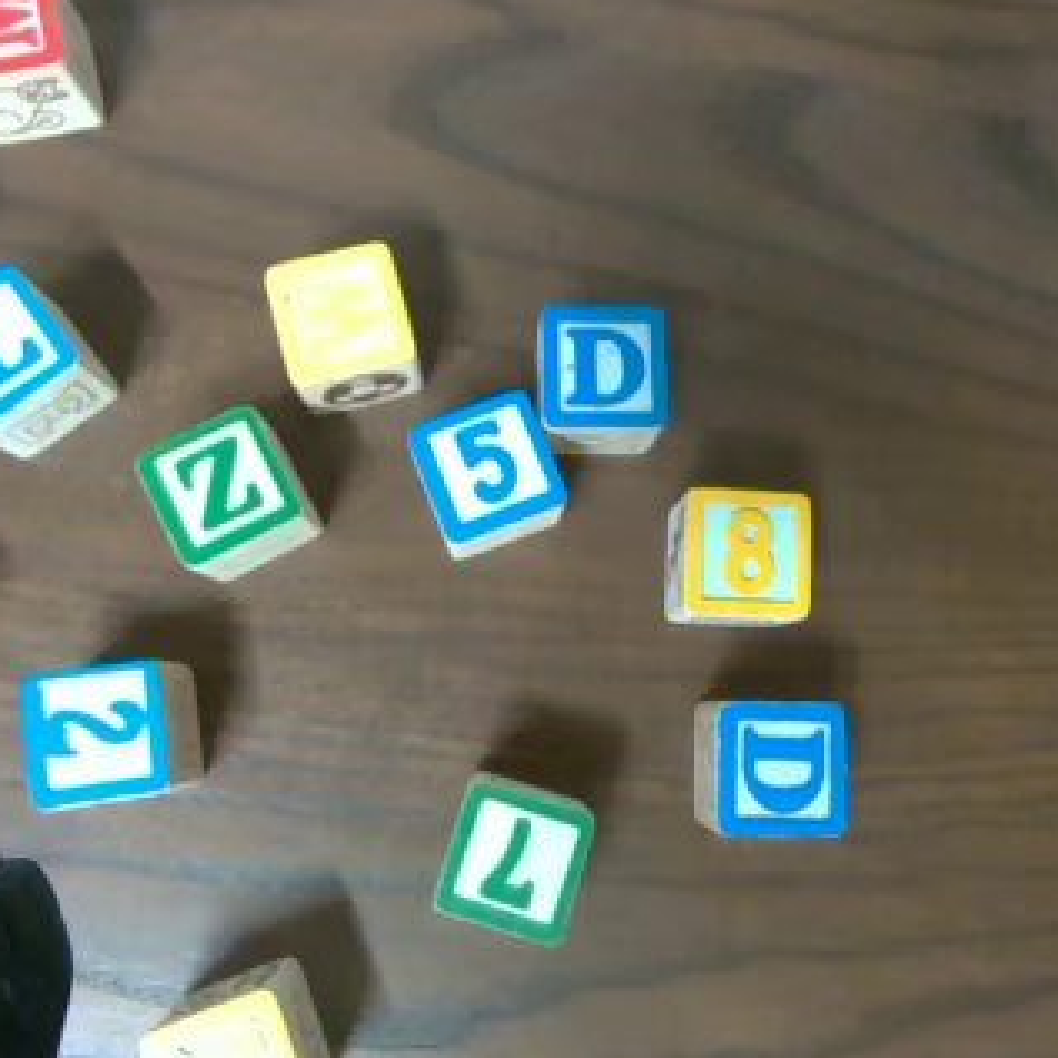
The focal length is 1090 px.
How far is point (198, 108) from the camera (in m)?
0.294
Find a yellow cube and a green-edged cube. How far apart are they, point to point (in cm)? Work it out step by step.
Yellow cube: at (348, 348), depth ~ 25.9 cm
Green-edged cube: at (525, 832), depth ~ 24.5 cm
Offset in the image plane ~ 12.0 cm
Depth offset = 25.9 - 24.5 = 1.4 cm
Distance = sqrt(offset in the image plane**2 + depth offset**2) = sqrt(12.0**2 + 1.4**2) = 12.1 cm
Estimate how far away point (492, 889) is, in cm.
24.2
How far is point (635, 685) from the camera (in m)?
0.283
